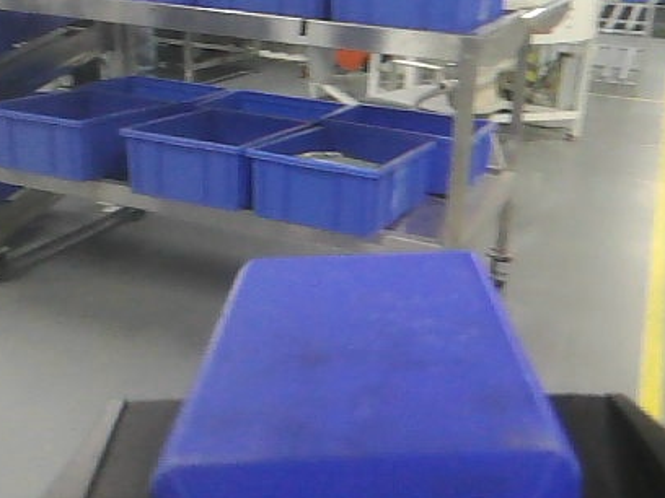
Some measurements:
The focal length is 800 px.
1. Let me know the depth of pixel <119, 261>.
104.1 in.
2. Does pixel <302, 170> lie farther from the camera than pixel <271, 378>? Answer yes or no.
Yes.
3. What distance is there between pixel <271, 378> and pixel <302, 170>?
73.2 in.
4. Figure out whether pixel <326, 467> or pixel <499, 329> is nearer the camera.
Pixel <326, 467>.
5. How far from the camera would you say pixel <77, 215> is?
113.8 in.
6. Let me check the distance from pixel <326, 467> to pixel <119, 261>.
104.6 in.
